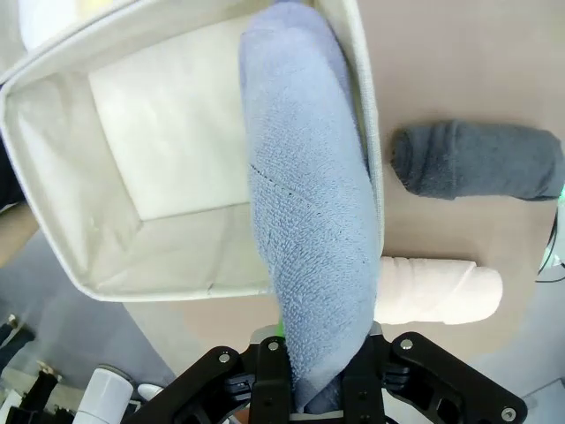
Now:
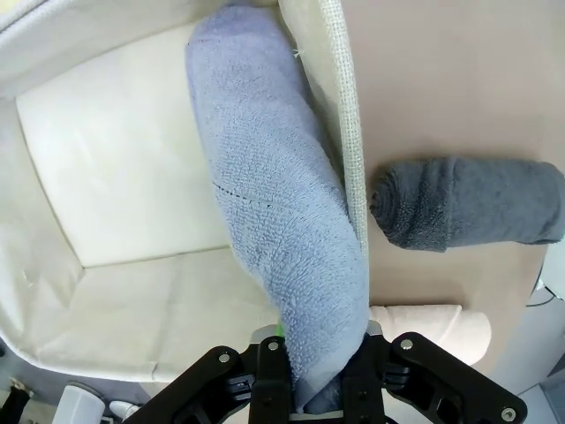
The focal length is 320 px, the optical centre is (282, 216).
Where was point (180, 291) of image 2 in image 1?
[231, 233]
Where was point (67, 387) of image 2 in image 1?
[96, 370]
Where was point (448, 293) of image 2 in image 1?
[464, 250]
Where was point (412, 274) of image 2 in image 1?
[430, 229]
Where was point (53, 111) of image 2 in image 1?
[122, 84]
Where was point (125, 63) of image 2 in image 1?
[188, 44]
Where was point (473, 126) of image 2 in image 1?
[476, 97]
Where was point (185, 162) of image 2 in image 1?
[238, 125]
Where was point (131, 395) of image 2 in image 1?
[160, 377]
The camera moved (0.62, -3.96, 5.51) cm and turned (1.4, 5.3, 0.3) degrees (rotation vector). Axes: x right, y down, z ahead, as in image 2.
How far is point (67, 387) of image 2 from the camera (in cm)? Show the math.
In image 1: (96, 370)
Lens distortion: too large to triangulate
Depth by eye ≈ 200.0 cm
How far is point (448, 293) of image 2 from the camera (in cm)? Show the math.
In image 1: (464, 250)
Lens distortion: too large to triangulate
Depth by eye ≈ 34.6 cm
